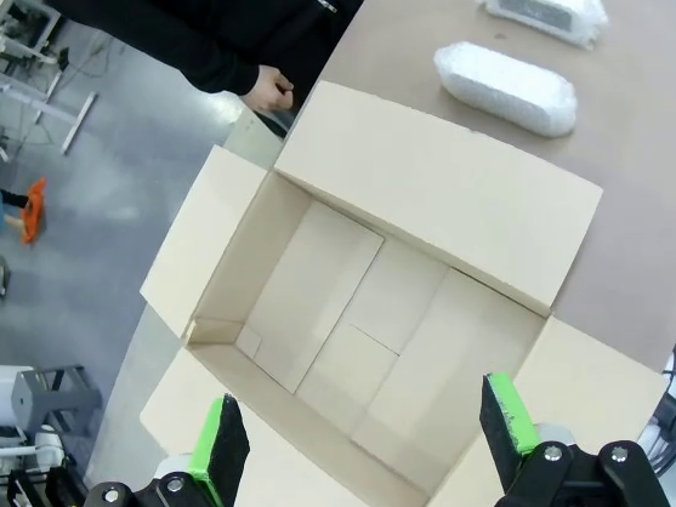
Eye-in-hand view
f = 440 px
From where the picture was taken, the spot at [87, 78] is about 274.4cm away.
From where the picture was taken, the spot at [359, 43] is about 62.7cm away.
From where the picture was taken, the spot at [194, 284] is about 53.5cm away.
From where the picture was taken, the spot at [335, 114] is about 48.4cm away.
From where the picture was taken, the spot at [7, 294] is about 272.3cm away.
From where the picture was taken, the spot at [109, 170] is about 232.6cm away.
